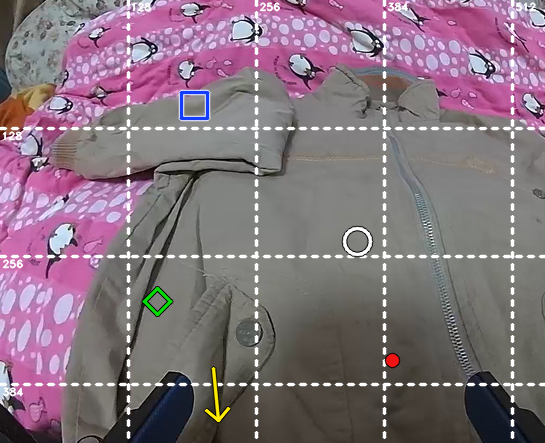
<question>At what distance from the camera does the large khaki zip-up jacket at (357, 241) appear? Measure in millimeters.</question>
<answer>about 199 mm</answer>
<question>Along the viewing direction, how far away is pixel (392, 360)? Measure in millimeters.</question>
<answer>about 137 mm</answer>
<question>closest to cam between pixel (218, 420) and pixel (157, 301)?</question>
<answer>pixel (218, 420)</answer>
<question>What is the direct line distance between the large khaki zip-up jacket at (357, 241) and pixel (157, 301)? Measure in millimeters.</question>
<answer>about 127 mm</answer>
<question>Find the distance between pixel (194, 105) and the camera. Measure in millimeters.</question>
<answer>about 355 mm</answer>
